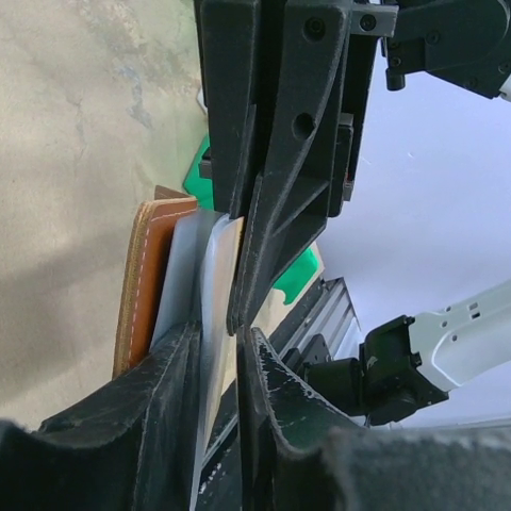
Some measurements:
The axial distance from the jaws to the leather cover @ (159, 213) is 1.4cm.
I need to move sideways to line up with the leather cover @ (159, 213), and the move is 1.6cm to the left.
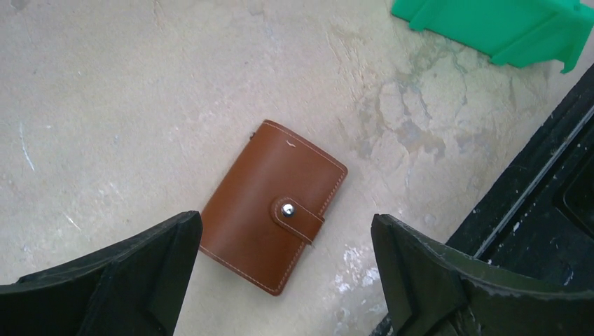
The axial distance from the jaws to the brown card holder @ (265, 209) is 3.7cm.
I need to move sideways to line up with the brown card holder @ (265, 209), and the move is 1.7cm to the left.
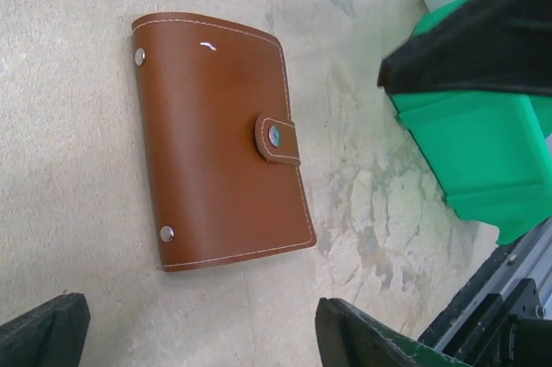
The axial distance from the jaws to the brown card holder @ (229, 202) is 4.9cm.
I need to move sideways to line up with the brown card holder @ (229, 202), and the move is 1.1cm to the right.
